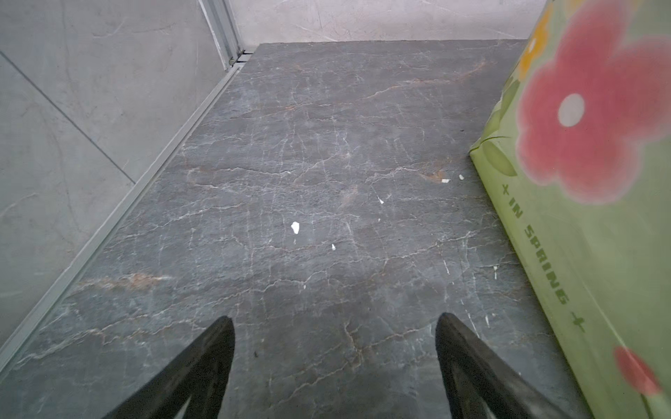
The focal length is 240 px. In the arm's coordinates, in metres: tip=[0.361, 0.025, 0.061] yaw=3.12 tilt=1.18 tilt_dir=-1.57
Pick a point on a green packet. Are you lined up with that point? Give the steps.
Green packet: at (571, 150)
Where the gripper would land if lowered straight down: (339, 357)
Error right in the image ≈ 0.107 m
Error up in the image ≈ 0.056 m
Image right, in the arm's axes = (cos(yaw), sin(yaw)) = (cos(3.12), sin(3.12)) = (-1.000, 0.022)
Image up, in the arm's axes = (-sin(yaw), cos(yaw)) = (-0.022, -1.000)
Move = error right · image right + error up · image up = 0.107 · (-1.000, 0.022) + 0.056 · (-0.022, -1.000) = (-0.108, -0.054) m
Goal = tip + move = (0.361, 0.025) + (-0.108, -0.054) = (0.253, -0.029) m
Distance to move = √((-0.108)² + (-0.054)²) = 0.121 m
Lined up (within 0.02 m)? 0.121 ≥ 0.02, so no
